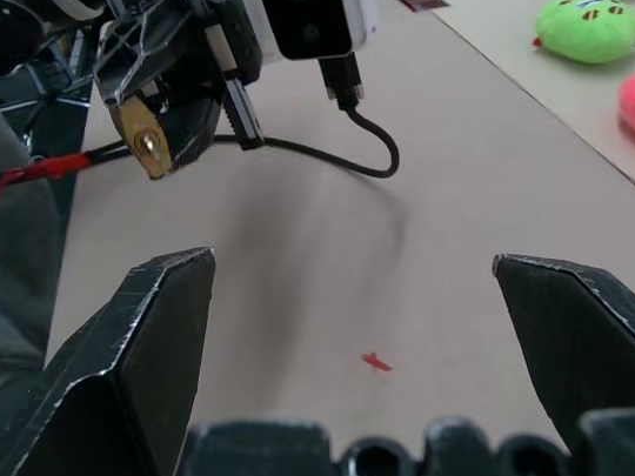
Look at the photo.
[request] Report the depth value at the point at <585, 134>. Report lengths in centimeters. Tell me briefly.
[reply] Somewhere near 35.8 centimetres.
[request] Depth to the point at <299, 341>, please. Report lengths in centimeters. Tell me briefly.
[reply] Approximately 24.7 centimetres.
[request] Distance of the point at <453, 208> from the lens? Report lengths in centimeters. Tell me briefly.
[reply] It's 30.8 centimetres away.
